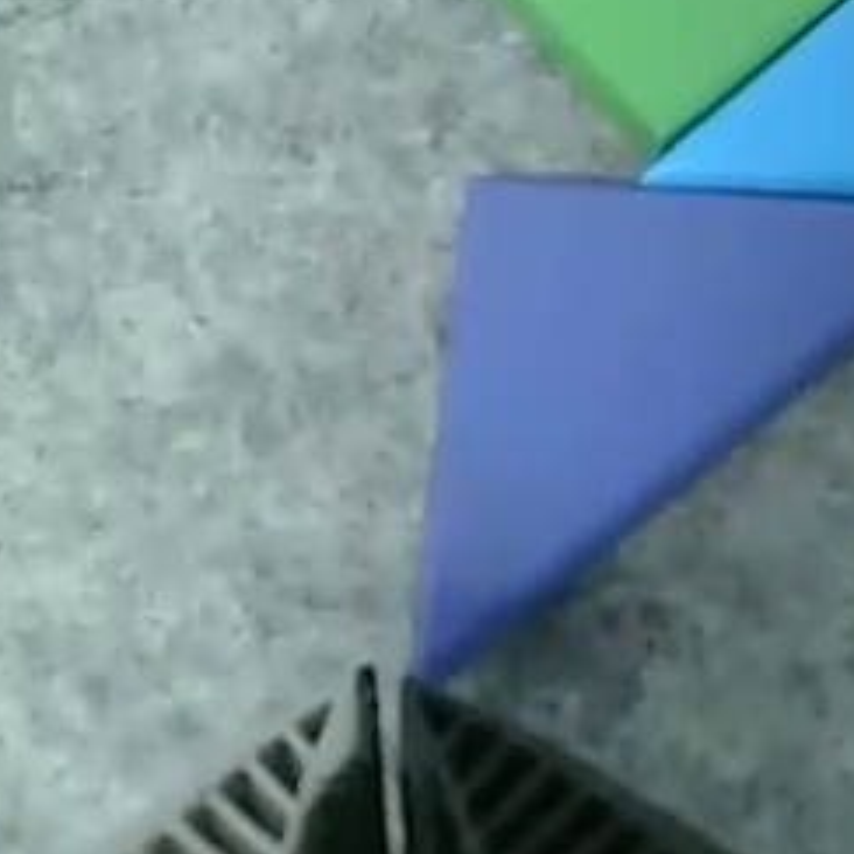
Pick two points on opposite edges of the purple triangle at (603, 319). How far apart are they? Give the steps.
Real span ≈ 3.3 cm
Edges: (488, 180), (718, 458)
Span in pixels = √((718 − 488)² + (458 − 180)²) = 361 px
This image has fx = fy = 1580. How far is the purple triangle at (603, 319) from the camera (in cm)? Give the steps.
Depth = focal length × real span ÷ span in pixels = 1580 × 3.3 ÷ 361 = 14.4 cm
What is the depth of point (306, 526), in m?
0.149
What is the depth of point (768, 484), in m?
0.145
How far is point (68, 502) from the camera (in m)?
0.153
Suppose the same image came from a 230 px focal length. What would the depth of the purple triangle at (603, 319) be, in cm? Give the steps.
Depth = focal length × real span ÷ span in pixels = 230 × 3.3 ÷ 361 = 2.1 cm
